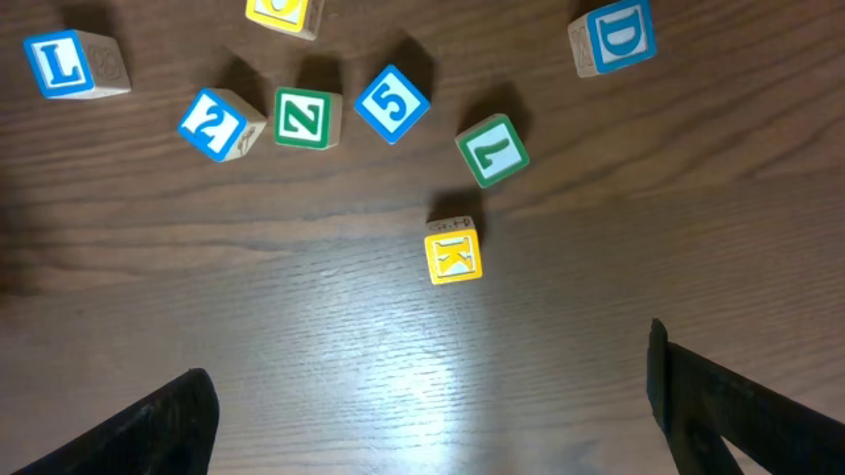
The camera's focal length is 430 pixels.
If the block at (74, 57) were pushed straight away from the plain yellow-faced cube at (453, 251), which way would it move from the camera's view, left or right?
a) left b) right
a) left
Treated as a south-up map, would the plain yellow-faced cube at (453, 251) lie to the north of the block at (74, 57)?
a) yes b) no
a) yes
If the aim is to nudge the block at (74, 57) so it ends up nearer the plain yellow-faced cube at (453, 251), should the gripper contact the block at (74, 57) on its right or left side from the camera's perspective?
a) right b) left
b) left
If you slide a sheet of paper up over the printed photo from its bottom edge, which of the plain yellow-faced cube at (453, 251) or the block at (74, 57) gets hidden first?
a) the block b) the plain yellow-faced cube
b) the plain yellow-faced cube
